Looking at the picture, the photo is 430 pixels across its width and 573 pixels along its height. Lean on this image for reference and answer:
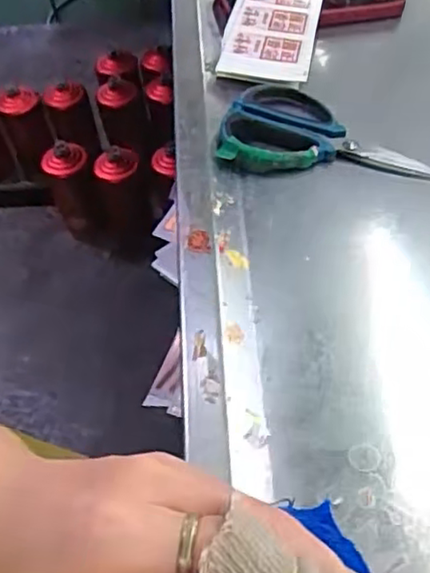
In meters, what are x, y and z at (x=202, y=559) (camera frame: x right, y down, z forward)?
(-0.003, 0.079, 0.187)

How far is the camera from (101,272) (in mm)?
1173

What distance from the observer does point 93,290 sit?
1153 millimetres

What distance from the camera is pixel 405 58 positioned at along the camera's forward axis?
103.7 centimetres

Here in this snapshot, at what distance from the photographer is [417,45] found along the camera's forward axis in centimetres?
100.4

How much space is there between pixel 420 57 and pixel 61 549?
1.01 metres

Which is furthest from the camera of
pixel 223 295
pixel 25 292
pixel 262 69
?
pixel 25 292

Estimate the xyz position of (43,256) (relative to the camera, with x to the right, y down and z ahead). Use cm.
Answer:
(-31.9, -5.7, 123.5)

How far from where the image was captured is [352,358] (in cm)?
36.7

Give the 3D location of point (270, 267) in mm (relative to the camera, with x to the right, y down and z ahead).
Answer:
(37, -12, 415)

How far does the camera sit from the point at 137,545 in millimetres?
198

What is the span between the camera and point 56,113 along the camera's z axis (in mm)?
1284

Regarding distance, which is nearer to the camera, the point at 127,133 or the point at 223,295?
the point at 223,295

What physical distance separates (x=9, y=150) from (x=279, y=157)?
1.00 meters

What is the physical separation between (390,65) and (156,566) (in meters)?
1.02

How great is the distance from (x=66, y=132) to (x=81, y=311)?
381mm

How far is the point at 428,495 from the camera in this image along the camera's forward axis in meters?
0.32

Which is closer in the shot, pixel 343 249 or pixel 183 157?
pixel 343 249

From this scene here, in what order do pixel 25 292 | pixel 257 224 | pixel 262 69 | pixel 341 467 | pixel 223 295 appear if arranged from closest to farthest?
pixel 341 467 < pixel 223 295 < pixel 257 224 < pixel 262 69 < pixel 25 292

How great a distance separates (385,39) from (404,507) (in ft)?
2.89

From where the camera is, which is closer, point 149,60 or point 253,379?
point 253,379

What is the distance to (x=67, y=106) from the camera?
127.2cm

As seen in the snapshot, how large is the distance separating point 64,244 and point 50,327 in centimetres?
17.3
